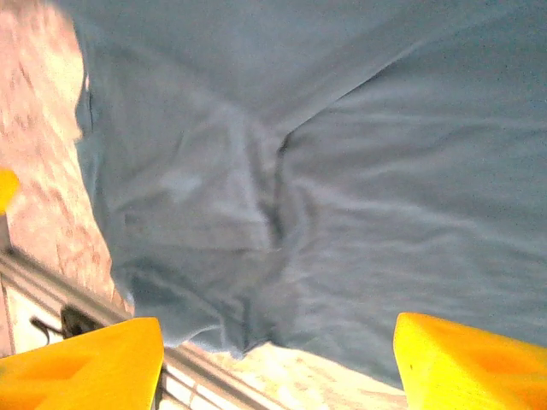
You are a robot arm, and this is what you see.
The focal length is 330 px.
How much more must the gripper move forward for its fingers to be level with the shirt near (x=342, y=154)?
approximately 5.7in
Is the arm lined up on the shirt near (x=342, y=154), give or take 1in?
no
